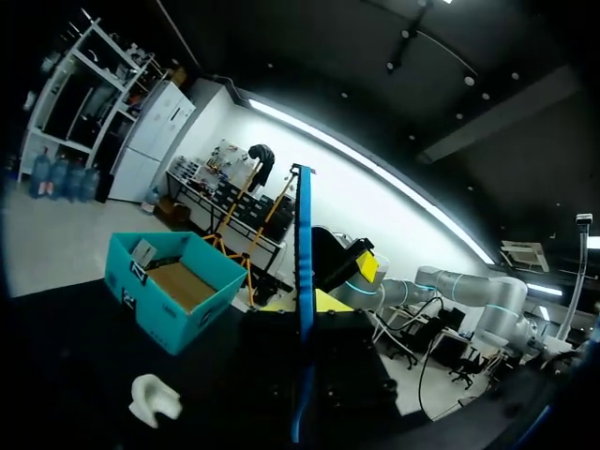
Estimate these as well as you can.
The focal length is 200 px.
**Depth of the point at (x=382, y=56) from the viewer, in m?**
1.670

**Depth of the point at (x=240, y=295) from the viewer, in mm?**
2220

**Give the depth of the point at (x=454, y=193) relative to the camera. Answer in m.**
2.960

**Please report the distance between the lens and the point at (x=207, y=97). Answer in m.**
2.679

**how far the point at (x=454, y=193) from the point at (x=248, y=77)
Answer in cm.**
450.3

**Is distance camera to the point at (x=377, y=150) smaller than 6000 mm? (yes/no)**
Yes.

